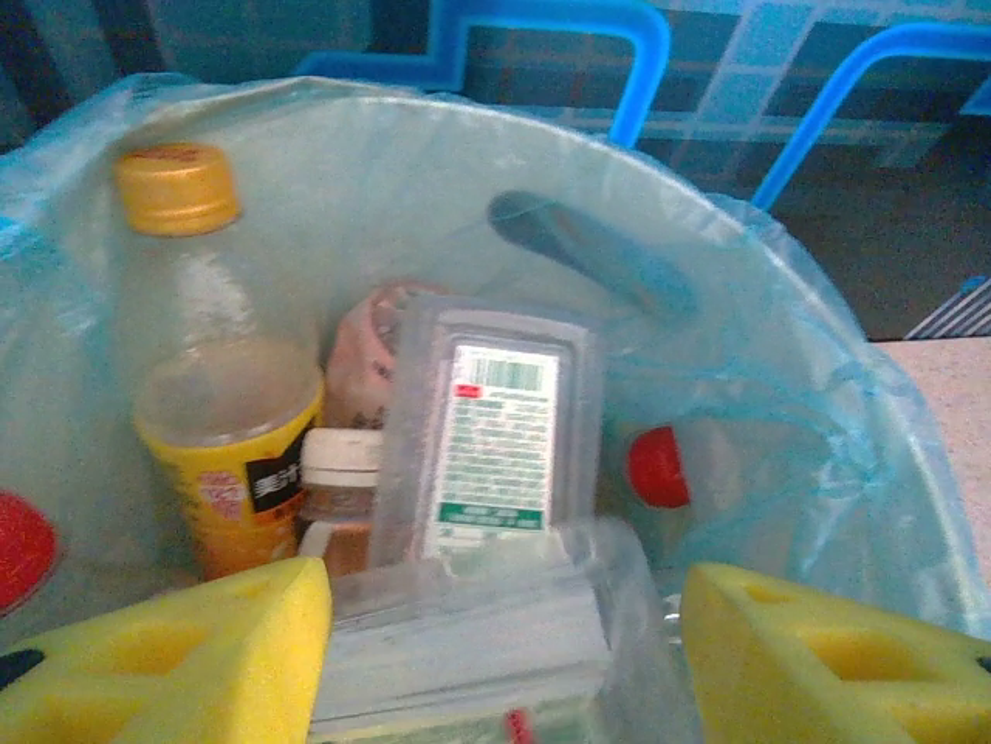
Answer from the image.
What lateral offset do the fingertips have to make up to be aligned with the red cap at <655, 476>?
(A) 5.3 cm to the right
(B) 5.3 cm to the left
A
How far does the hand need to go straight ahead to be even with the red cap at <655, 476>?
(A) 10.4 cm
(B) 16.1 cm
A
Sighting down the gripper, is the plastic bottle at <214, 334> within 5 cm of that line?
(A) No
(B) Yes
A
How far is the plastic bottle at <214, 334> beyond where the jaws currently end, along the gripper axis?
(A) 43.0 cm
(B) 22.4 cm
(C) 6.0 cm
(D) 11.6 cm
D
